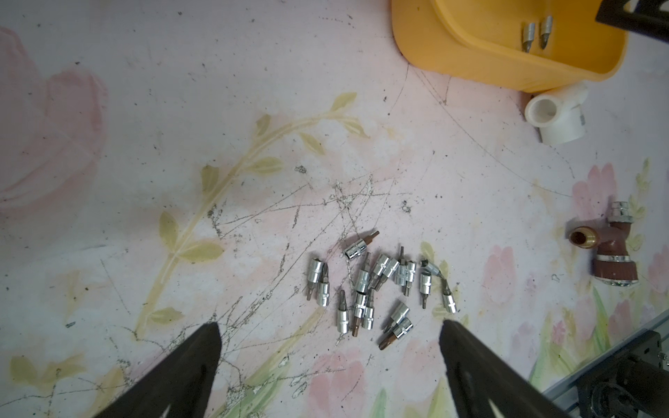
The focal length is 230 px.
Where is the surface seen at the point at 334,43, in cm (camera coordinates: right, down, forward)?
(0.4, -13.2, 20.6)

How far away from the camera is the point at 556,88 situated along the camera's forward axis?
254 mm

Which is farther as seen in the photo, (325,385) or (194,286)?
(325,385)

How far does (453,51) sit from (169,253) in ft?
0.853

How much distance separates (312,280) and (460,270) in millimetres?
170

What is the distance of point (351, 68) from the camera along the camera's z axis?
0.696 feet

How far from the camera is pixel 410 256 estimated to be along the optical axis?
238 millimetres

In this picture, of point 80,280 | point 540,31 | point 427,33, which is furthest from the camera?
point 540,31

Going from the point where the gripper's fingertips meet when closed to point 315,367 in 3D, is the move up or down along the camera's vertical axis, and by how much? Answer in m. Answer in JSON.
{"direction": "down", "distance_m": 0.086}

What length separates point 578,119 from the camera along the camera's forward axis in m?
0.256

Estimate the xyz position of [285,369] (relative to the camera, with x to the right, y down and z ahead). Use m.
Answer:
(-0.038, 0.133, 0.201)

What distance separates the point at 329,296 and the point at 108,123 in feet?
0.670

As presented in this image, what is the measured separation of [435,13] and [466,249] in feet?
0.695

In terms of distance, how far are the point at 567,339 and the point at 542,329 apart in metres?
0.058

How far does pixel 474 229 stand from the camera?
0.864ft

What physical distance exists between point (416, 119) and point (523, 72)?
96 millimetres

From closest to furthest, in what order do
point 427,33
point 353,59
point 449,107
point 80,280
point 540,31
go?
point 80,280
point 427,33
point 353,59
point 449,107
point 540,31

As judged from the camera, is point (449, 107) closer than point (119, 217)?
No

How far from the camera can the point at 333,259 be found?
212 millimetres

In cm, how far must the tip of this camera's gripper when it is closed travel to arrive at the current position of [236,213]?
12.4

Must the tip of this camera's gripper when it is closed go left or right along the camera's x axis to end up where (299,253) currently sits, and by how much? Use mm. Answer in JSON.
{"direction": "left", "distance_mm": 27}

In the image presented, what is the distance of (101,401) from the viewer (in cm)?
16.1

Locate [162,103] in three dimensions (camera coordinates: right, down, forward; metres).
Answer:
(-0.120, -0.067, 0.168)

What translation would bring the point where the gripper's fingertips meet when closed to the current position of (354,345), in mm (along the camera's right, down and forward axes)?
(22, 74, 125)

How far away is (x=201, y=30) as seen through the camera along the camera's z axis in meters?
0.174

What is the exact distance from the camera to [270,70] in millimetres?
190
